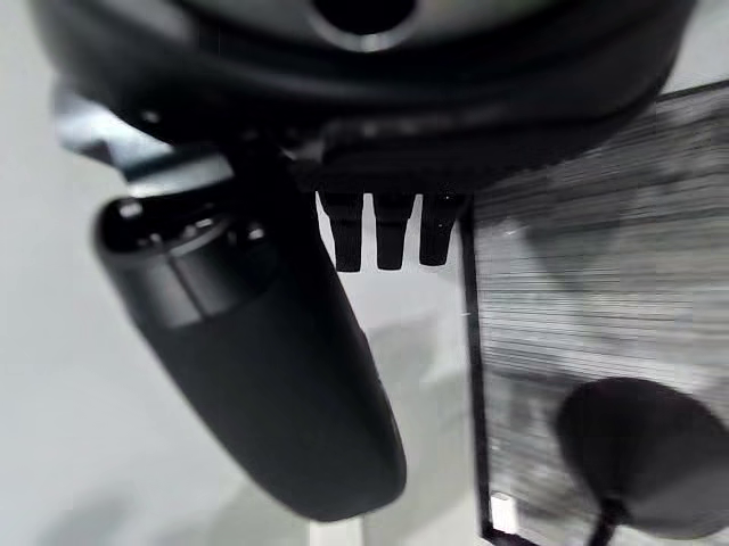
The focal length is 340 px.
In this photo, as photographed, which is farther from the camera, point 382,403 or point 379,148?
point 382,403

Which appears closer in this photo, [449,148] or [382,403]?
[449,148]

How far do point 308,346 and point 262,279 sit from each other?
0.73 inches

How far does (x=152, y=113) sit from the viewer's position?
2.05 inches

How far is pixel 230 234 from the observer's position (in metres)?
0.058

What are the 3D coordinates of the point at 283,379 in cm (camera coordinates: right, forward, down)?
(-1.7, 7.3, 2.0)

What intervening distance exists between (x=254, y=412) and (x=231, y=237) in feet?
0.134

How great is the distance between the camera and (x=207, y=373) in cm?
6.9

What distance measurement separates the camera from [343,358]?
80 millimetres

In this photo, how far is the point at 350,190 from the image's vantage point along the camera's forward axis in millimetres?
78

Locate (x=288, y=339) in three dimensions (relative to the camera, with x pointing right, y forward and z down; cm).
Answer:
(-1.5, 6.9, 1.1)

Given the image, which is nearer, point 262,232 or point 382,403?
point 262,232

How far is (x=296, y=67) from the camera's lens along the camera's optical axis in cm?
4.8

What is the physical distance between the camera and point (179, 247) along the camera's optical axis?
5.6 centimetres

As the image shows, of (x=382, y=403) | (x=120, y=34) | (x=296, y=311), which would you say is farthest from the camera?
(x=382, y=403)

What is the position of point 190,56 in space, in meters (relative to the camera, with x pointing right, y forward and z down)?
(-0.023, 0.046, -0.030)

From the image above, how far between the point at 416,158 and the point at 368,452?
79 mm

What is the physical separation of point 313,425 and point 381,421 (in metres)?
0.021

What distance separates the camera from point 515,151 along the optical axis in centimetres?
6.2

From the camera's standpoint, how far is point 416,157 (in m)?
0.062

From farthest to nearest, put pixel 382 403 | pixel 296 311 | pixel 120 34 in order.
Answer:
pixel 382 403 > pixel 296 311 > pixel 120 34

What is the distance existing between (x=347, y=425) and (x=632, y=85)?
89 millimetres
